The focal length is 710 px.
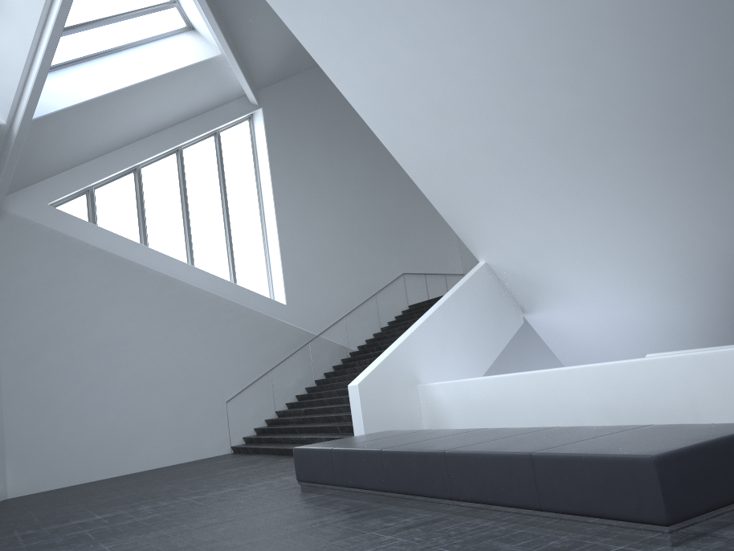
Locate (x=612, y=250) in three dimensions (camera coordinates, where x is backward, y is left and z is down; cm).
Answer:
(-1320, -456, -47)

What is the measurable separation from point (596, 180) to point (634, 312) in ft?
14.7

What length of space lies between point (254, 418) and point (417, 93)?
999cm

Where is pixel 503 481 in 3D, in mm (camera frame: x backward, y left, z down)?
(-5787, -1107, 1674)

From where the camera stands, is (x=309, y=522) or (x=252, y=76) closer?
(x=309, y=522)

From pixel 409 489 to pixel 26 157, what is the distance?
11.7m

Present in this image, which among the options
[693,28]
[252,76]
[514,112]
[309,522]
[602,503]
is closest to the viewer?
[602,503]

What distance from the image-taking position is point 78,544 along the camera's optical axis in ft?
25.1

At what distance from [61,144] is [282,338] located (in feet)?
24.8

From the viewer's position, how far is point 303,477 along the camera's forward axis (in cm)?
914

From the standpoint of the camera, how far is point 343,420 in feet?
49.1

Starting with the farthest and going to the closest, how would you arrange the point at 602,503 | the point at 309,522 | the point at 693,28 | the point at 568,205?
the point at 568,205 → the point at 693,28 → the point at 309,522 → the point at 602,503

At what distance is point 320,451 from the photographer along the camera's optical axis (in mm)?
8667

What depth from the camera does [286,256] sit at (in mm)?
20394

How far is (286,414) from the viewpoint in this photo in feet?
60.7

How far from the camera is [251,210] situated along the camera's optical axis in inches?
812

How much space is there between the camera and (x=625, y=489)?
4719 mm

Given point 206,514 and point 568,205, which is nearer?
point 206,514

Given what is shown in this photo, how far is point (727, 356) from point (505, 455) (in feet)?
12.5

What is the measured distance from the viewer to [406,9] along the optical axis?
10.6 m

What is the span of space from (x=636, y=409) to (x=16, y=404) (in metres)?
11.9

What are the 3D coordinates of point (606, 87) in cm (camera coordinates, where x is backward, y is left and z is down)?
(-957, -324, -254)

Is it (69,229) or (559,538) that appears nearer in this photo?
(559,538)
